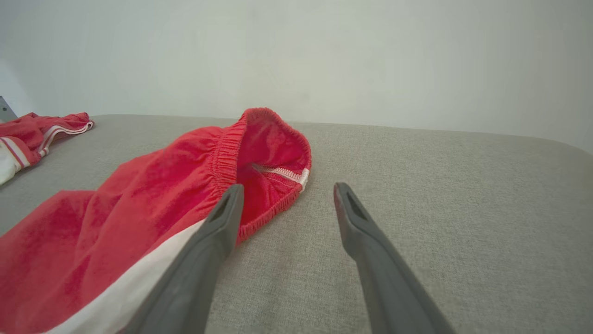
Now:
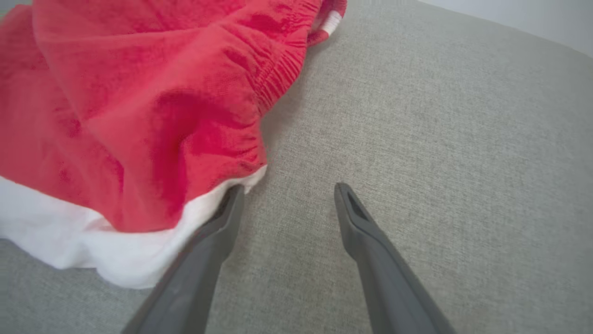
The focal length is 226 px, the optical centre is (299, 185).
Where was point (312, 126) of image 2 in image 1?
[329, 304]
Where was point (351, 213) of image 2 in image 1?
on the gripper
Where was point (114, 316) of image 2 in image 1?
out of view
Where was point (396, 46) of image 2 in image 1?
[387, 195]
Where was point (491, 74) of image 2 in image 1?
[480, 206]
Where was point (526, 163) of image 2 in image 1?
[543, 307]
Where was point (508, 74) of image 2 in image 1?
[495, 200]
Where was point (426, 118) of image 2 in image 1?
[433, 275]
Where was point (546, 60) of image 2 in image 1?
[526, 171]
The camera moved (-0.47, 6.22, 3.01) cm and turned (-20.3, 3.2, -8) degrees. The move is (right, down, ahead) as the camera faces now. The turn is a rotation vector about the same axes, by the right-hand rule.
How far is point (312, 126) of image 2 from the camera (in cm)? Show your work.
In image 1: (329, 304)
Lens distortion: small
With the camera's turn undone = (329, 304) rotated by (20.3, -3.2, 8) degrees = (304, 216)
Disparity in y = 216 − 126 = 90 px
Pixels from centre = 216 − 185 = 31 px
Depth = (focal length × move down − pixels from centre × move ahead) ÷ disparity = (226 × 6.22 − 31 × 3.01) ÷ 90 = (1405.72 − 93.31) ÷ 90 = 1312.41 ÷ 90 = 14.6 cm
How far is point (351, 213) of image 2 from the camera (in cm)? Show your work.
In image 1: it moves with the camera, so can't triangulate
Estimated depth ≈ 9.0 cm
